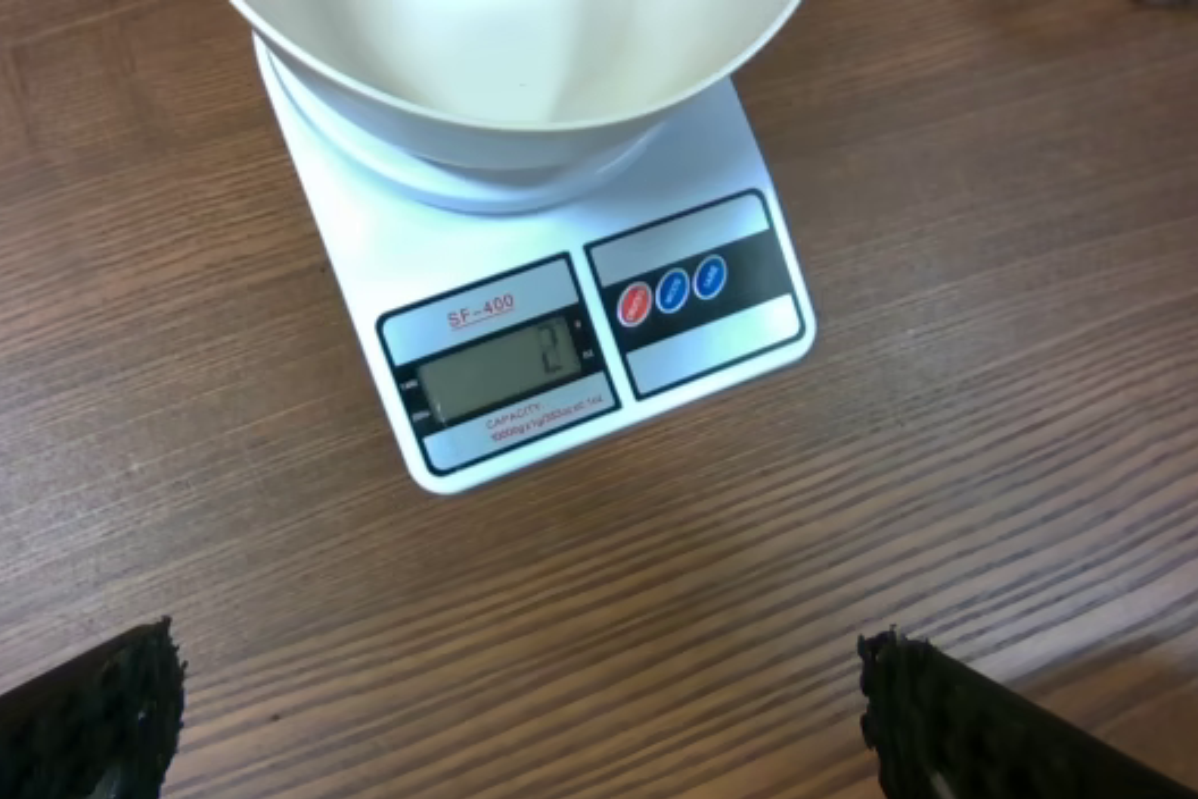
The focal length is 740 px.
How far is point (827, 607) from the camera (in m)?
0.271
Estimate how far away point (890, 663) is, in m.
0.094
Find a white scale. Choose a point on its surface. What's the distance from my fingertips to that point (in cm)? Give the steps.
Where the fingertips would meet: pixel (531, 671), depth ~ 9.5 cm
White scale: pixel (554, 318), depth ~ 24.4 cm
Ahead = object depth - fingertip depth = 24.4 - 9.5 = 14.9 cm
Right of the fingertips ~ 0.6 cm
Down from the fingertips ~ -6.4 cm
Total distance = sqrt(ahead**2 + right**2 + down**2) = sqrt(14.9**2 + 0.6**2 + (-6.4)**2) = 16.2 cm
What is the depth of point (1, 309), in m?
0.239
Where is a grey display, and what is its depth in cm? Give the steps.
Pixel: (520, 362)
Edges: (427, 395), (572, 342)
Size in the image = sqrt((572 - 427)**2 + (395 - 342)**2) = 154 px
Real size ~ 5.1 cm
Depth = focal length * real size / size in the image = 740 * 5.1 / 154 = 24.5 cm
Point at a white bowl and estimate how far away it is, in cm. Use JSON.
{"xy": [495, 82], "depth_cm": 23.7}
